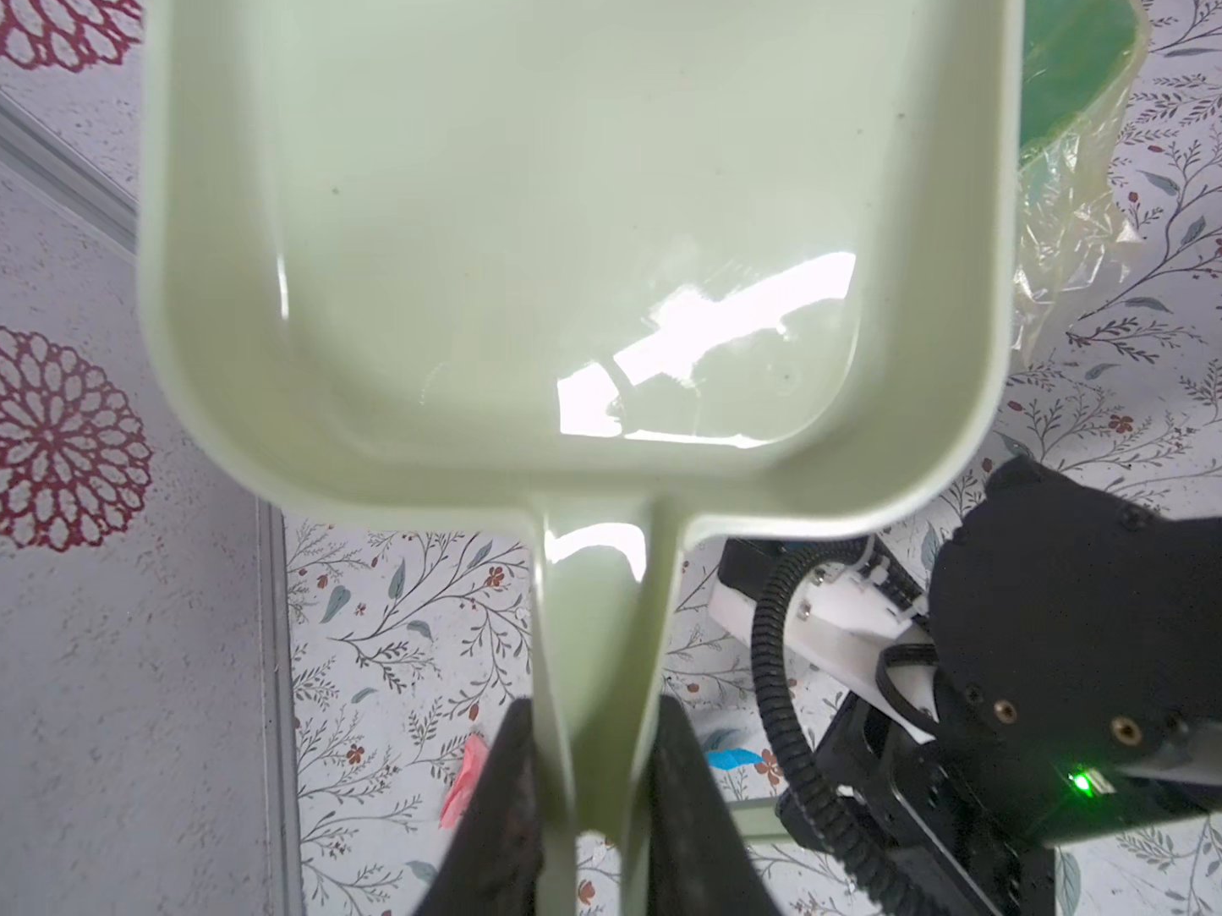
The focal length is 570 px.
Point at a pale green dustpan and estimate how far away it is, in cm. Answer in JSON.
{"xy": [576, 209], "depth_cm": 9.7}
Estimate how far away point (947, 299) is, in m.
0.090
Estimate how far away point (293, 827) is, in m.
0.440
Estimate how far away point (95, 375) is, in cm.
50.0
